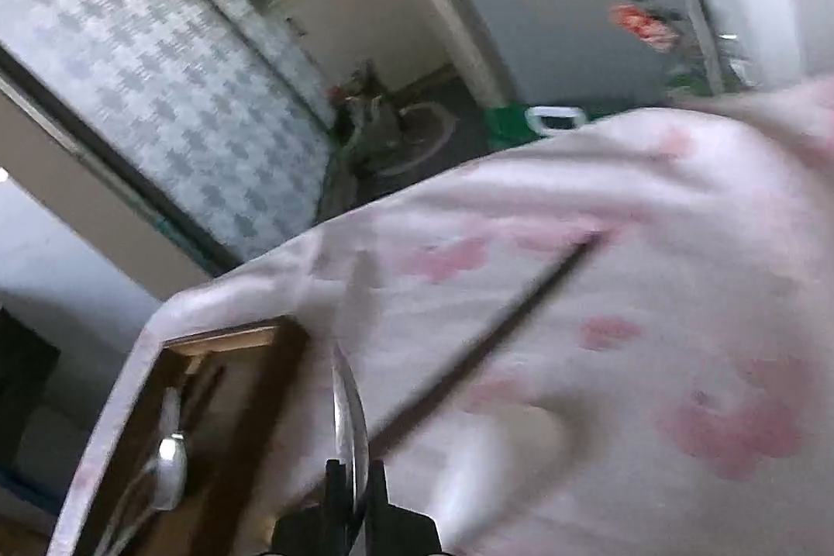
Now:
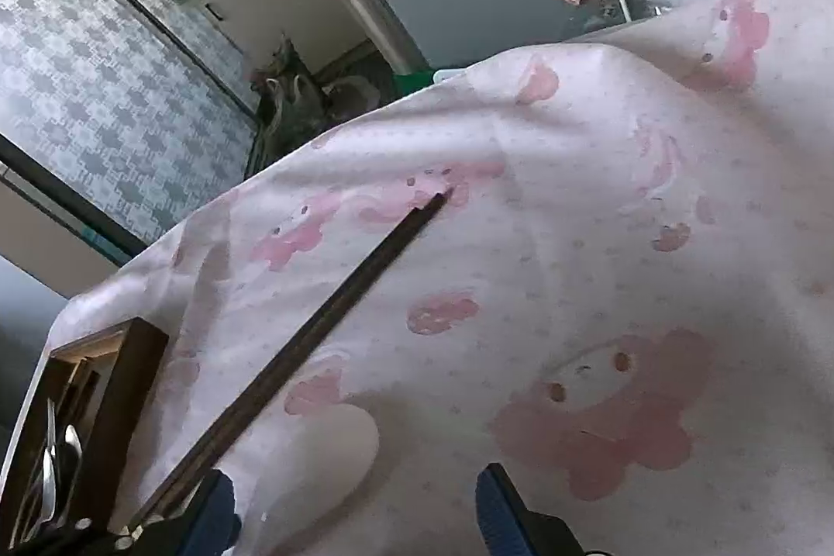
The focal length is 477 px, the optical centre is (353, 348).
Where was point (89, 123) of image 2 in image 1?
[176, 124]
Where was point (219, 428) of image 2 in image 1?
[393, 424]
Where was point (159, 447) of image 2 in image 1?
[312, 441]
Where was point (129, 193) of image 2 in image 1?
[212, 197]
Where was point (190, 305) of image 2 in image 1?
[341, 309]
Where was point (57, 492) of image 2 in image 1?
[186, 479]
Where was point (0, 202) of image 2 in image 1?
[89, 192]
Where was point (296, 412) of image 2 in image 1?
[474, 410]
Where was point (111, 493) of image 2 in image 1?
[247, 484]
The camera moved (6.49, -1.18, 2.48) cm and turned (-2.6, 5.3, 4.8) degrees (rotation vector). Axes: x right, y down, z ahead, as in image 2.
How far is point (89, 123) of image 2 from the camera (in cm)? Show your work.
Same point in image 1: (176, 124)
Lens distortion: too large to triangulate
Depth ≈ 94.2 cm
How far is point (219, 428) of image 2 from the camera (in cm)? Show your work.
Same point in image 1: (393, 424)
Lens distortion: small
Corrected for the turn = (393, 424) rotated by (2.6, -5.3, -4.8) degrees = (354, 400)
Disparity in x = 354 - 219 = 135 px
Pixels from centre = 354 - 353 = 1 px
Depth = (focal length · move right - pixels from centre · move ahead) / disparity = (477 · 6.49 - 1 · 2.48) / 135 = (3095.73 - 2.48) / 135 = 3093.25 / 135 = 22.9 cm
